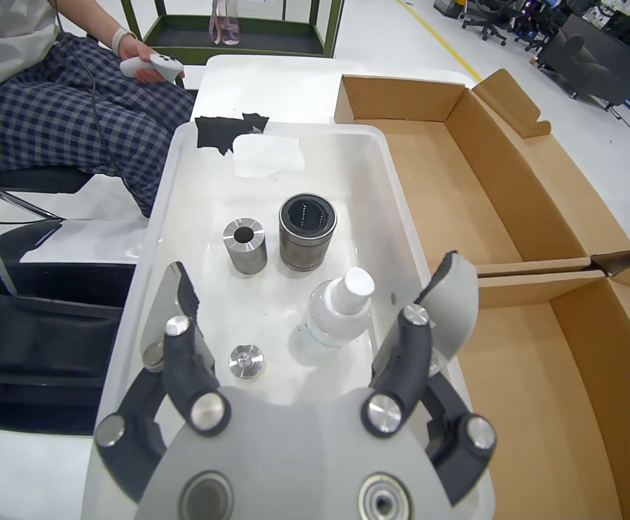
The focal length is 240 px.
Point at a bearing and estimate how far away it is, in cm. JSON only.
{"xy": [306, 237], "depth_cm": 19.8}
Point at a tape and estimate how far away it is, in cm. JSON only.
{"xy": [225, 133], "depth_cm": 22.2}
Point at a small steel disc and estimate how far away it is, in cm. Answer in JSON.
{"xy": [245, 360], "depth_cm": 17.4}
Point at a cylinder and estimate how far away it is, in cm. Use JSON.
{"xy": [243, 246], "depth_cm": 21.3}
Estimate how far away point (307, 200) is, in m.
0.219
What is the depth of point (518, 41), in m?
2.956
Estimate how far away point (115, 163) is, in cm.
46.2
